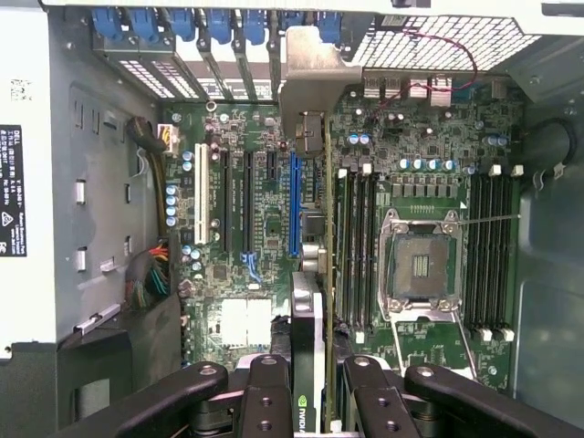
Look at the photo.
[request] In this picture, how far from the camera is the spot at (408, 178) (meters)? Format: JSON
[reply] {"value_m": 0.322}
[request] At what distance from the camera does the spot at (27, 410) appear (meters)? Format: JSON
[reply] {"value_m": 0.179}
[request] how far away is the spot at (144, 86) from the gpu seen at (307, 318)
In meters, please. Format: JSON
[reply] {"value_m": 0.227}
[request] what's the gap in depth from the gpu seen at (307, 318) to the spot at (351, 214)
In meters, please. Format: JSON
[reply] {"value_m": 0.189}
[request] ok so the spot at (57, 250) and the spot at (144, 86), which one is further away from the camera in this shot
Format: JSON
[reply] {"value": "spot at (144, 86)"}
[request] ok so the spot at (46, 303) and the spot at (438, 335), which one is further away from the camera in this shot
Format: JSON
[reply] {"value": "spot at (438, 335)"}
